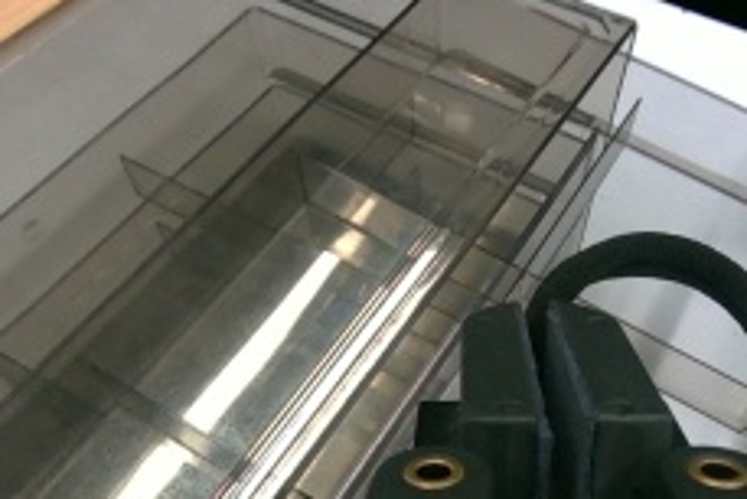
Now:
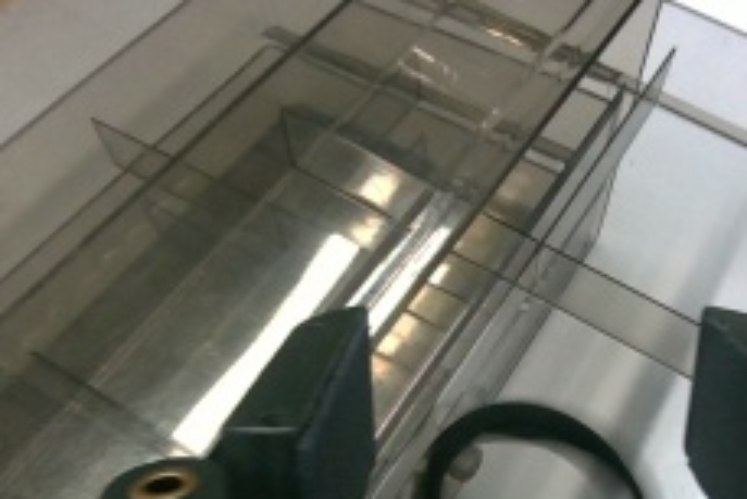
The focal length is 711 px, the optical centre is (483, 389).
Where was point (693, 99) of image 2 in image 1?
[659, 142]
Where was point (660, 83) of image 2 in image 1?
[629, 127]
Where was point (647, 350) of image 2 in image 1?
hidden
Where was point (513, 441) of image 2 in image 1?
hidden
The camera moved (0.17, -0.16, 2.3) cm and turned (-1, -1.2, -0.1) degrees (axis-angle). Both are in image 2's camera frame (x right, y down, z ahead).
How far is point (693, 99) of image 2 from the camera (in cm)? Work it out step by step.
In image 1: (659, 142)
Lens distortion: small
Corrected for the turn = (659, 142) rotated by (1, 1.2, 0.1) degrees = (676, 127)
Disparity in y = 127 - 99 = 28 px
Pixels from centre = 127 - 389 = -262 px
Depth = (focal length · move down - pixels from centre · move ahead) / disparity = (711 · (-0.16) - (-262) · 2.3) / 28 = (-113.76 - (-602.6)) / 28 = 488.84 / 28 = 17.5 cm
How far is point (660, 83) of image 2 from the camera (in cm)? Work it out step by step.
In image 1: (629, 127)
Lens distortion: small
Corrected for the turn = (629, 127) rotated by (1, 1.2, 0.1) degrees = (646, 112)
Disparity in y = 112 - 83 = 29 px
Pixels from centre = 112 - 389 = -277 px
Depth = (focal length · move down - pixels from centre · move ahead) / disparity = (711 · (-0.16) - (-277) · 2.3) / 29 = (-113.76 - (-637.1)) / 29 = 523.34 / 29 = 18.0 cm
